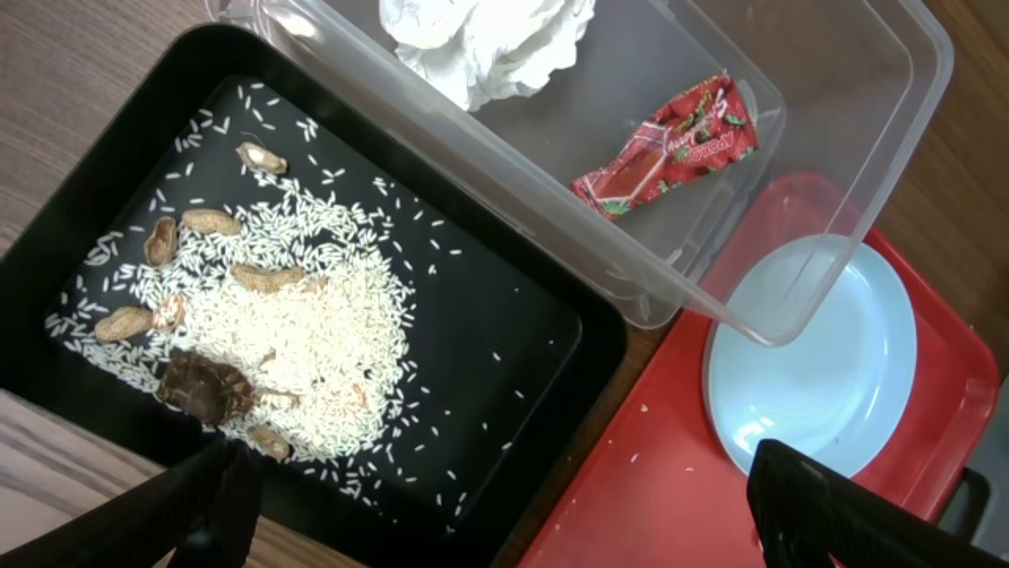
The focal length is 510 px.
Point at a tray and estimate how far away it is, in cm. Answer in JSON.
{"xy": [653, 511], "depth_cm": 35.3}
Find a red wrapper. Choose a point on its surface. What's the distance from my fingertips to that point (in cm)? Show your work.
Where the fingertips would meet: at (499, 467), depth: about 9.5 cm
Red wrapper: at (696, 136), depth: about 31.9 cm
Ahead = object depth - fingertip depth = 31.9 - 9.5 = 22.4 cm
Right of the fingertips: about 12.0 cm
Down from the fingertips: about -12.7 cm
Total distance = sqrt(ahead^2 + right^2 + down^2) = sqrt(22.4^2 + 12.0^2 + (-12.7)^2) = 28.4 cm
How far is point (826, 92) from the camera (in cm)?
30.9
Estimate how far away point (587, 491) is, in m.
0.34
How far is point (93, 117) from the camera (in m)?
0.25
